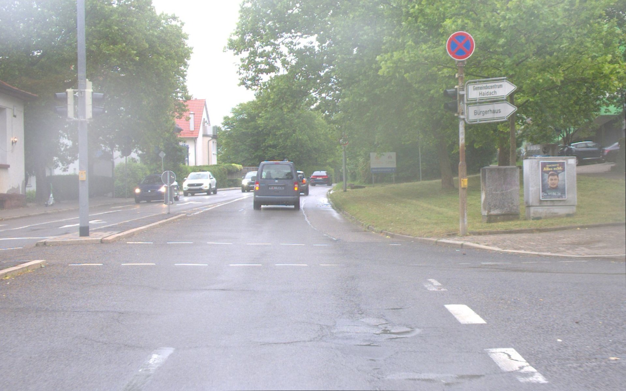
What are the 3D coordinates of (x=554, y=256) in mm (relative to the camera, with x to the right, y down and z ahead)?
(4269, 1140, 19595)

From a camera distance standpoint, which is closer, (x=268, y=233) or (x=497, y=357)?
(x=497, y=357)

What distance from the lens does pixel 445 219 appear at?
93.1 feet

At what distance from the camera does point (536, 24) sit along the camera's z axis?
2718 cm

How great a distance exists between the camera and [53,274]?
15362 mm

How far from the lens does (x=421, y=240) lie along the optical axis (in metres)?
23.6

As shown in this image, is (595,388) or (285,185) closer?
(595,388)

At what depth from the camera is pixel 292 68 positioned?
4776 centimetres

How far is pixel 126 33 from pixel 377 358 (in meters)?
44.7

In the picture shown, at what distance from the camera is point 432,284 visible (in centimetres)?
1460

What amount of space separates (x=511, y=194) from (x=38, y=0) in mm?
31498

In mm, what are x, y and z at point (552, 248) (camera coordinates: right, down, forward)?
(4378, 1034, 20259)

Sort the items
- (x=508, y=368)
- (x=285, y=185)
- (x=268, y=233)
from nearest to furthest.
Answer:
(x=508, y=368)
(x=268, y=233)
(x=285, y=185)

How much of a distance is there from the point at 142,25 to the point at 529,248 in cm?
3586

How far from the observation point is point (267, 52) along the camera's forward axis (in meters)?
46.8

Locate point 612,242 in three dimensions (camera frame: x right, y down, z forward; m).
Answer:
(5.61, 0.94, 20.79)

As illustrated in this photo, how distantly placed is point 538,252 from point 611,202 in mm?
9389

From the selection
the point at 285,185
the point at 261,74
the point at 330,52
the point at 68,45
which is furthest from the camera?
the point at 68,45

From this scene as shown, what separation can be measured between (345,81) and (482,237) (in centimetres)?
2364

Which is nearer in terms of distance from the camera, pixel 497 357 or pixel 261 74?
pixel 497 357

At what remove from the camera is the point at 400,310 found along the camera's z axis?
12.1 m

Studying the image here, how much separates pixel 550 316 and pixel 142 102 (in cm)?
4614

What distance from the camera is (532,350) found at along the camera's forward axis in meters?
9.41
